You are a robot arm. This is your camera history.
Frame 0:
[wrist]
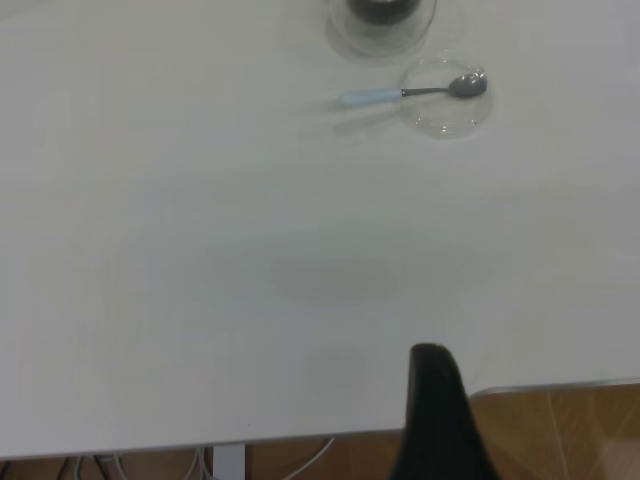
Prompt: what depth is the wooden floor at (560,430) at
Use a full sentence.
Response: The distance between the lens and the wooden floor at (560,430) is 55.5 inches.

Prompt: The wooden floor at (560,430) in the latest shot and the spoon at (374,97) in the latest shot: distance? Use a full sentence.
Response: The Euclidean distance from the wooden floor at (560,430) in the latest shot to the spoon at (374,97) in the latest shot measures 44.0 inches.

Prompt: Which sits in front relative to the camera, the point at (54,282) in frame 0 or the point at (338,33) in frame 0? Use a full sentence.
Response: Of the point at (338,33) in frame 0 and the point at (54,282) in frame 0, the one nearer the lens is the point at (54,282) in frame 0.

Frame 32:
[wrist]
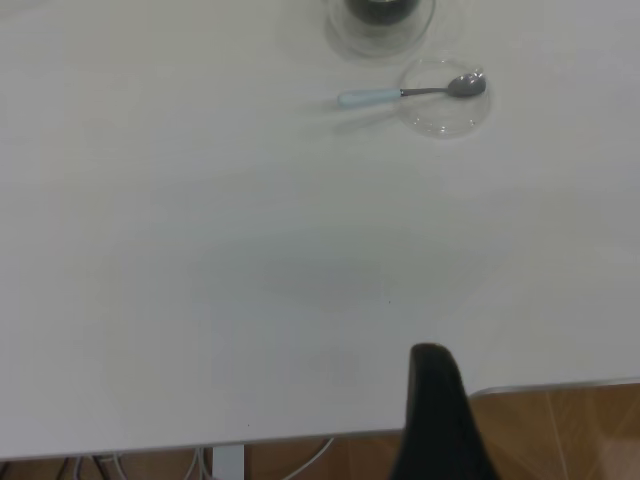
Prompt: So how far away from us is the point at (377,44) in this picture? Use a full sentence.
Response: The camera's distance to the point at (377,44) comes out to 23.7 inches.

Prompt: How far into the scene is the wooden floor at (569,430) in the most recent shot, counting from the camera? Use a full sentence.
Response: From the lens, the wooden floor at (569,430) in the most recent shot is about 55.5 inches away.

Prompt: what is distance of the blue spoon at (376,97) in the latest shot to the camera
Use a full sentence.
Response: As far as I can tell, the blue spoon at (376,97) in the latest shot is 22.6 inches from the camera.

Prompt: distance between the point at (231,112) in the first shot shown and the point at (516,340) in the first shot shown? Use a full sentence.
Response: The direct distance between the point at (231,112) in the first shot shown and the point at (516,340) in the first shot shown works out to 12.8 inches.

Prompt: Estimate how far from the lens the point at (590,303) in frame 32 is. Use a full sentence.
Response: The camera is separated from the point at (590,303) in frame 32 by 19.2 inches.

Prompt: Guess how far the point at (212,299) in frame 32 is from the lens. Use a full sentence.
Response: The point at (212,299) in frame 32 sits 19.6 inches from the camera.

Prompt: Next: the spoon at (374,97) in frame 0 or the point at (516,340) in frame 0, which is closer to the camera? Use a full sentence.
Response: Of the spoon at (374,97) in frame 0 and the point at (516,340) in frame 0, the lower depth value goes to the point at (516,340) in frame 0.

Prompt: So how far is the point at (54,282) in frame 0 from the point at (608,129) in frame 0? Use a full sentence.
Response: The estimated distance from the point at (608,129) in frame 0 to the point at (54,282) in frame 0 is 19.6 inches.

